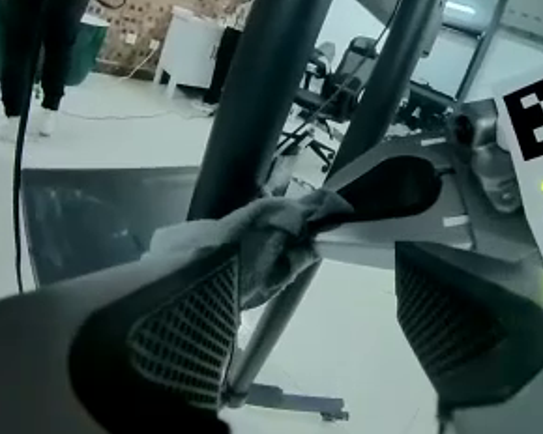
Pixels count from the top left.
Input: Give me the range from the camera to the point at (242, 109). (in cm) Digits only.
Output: 16.9
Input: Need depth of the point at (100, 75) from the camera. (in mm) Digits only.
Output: 2343
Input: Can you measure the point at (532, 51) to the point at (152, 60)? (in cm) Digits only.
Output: 409.5
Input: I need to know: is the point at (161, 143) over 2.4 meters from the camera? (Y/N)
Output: N
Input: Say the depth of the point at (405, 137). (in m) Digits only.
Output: 0.174
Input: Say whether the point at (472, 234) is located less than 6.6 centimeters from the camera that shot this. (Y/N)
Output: N
